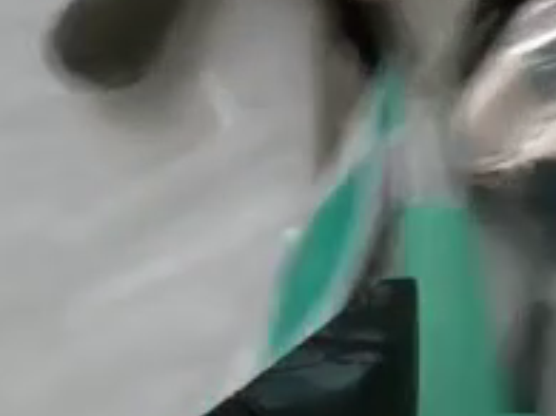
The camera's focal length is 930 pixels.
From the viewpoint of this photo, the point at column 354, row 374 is three inches away.
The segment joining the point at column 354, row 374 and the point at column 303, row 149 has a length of three inches.
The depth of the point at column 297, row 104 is six inches.
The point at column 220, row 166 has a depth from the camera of six inches.
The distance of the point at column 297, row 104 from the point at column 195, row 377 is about two inches.
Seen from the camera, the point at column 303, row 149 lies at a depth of six inches.
